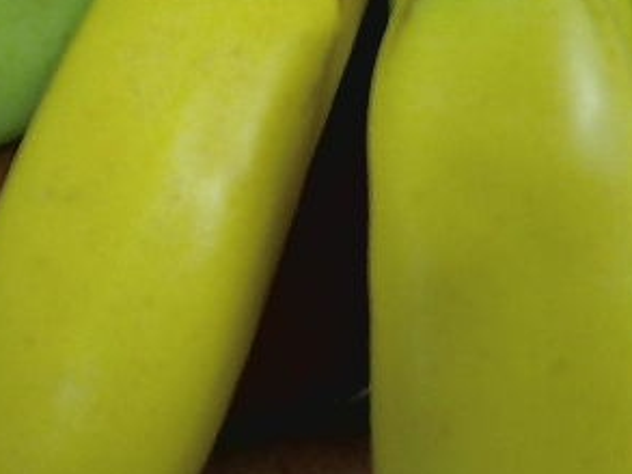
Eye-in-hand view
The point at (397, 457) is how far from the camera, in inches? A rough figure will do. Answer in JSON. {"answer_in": 4}
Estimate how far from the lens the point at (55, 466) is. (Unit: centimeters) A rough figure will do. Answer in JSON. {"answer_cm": 13}
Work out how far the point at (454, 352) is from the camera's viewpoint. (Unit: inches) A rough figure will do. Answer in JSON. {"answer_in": 4}
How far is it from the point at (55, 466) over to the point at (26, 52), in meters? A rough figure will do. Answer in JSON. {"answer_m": 0.07}
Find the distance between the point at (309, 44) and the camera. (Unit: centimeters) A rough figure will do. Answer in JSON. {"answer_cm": 14}
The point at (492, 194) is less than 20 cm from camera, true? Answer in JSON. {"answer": true}
